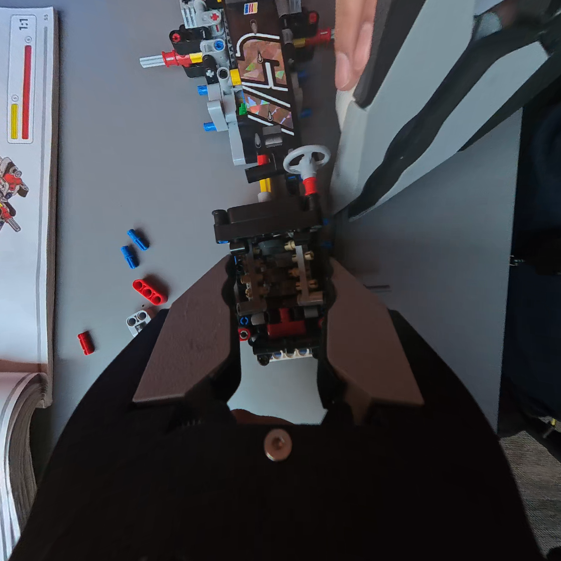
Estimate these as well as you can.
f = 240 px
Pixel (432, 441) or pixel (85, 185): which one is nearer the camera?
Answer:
pixel (432, 441)
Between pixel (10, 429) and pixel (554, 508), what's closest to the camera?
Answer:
pixel (10, 429)
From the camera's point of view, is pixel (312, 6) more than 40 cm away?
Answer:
No
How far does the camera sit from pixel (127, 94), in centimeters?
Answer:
16.4
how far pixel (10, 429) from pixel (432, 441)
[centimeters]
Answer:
22.0
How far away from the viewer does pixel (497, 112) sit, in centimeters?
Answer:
10.9
